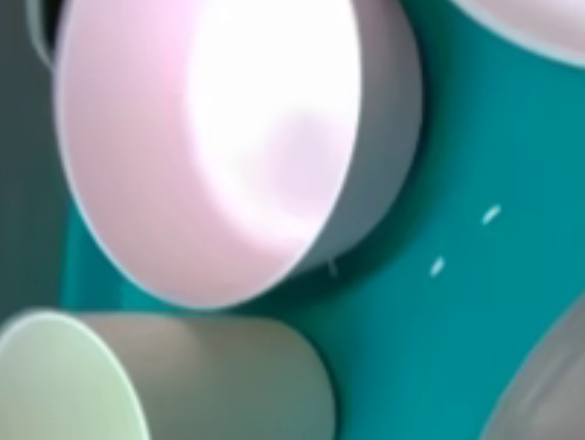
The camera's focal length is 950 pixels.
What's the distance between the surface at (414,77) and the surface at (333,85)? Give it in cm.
about 3.8 centimetres

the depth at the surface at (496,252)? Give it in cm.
about 26.3 centimetres

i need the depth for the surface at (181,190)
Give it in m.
about 0.299 metres

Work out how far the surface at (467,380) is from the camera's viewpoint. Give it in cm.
about 27.0 centimetres

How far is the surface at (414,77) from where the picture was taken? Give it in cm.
about 25.9 centimetres

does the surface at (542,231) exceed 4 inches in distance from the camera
yes

